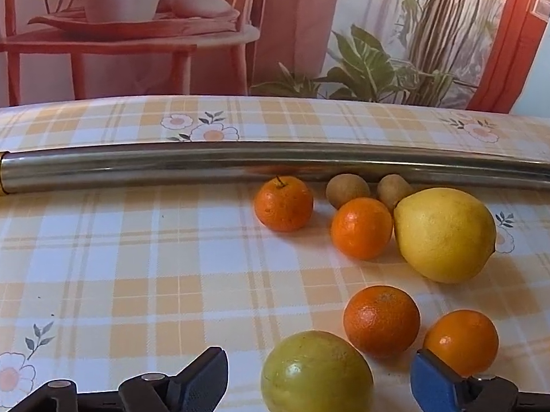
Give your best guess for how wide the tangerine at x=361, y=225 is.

3.4 centimetres

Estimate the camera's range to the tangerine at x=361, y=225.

23.6 centimetres

